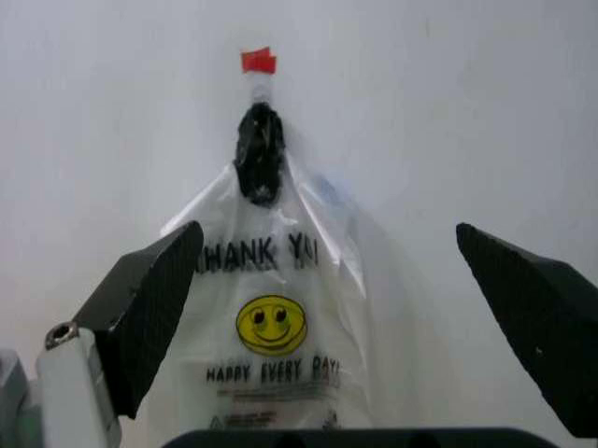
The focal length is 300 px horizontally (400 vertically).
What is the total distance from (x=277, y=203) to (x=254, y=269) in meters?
0.09

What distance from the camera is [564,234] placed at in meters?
0.42

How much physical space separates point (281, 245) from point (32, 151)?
0.55 meters

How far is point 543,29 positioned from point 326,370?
47.0 centimetres

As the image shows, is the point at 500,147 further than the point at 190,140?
No

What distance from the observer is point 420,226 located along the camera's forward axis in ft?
1.50

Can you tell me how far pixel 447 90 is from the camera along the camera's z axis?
1.443ft

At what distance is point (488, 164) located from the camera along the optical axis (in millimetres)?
434

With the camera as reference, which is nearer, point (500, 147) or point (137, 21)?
point (500, 147)

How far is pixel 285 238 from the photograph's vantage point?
468 millimetres

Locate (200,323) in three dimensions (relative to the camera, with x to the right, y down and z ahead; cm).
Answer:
(-15.1, 11.5, 47.6)

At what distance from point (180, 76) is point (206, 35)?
0.07 metres

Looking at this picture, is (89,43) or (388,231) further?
(89,43)

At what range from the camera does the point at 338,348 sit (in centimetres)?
43.3

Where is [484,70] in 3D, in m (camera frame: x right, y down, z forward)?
(0.268, -0.166, 0.428)

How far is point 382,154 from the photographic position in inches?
18.25

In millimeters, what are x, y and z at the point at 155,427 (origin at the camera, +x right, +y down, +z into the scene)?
(-220, 235, 470)

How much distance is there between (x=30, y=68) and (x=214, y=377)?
23.03 inches

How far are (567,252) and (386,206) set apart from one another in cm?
25.0

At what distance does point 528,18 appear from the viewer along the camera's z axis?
41.3cm

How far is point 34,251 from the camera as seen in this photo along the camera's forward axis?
0.62 meters
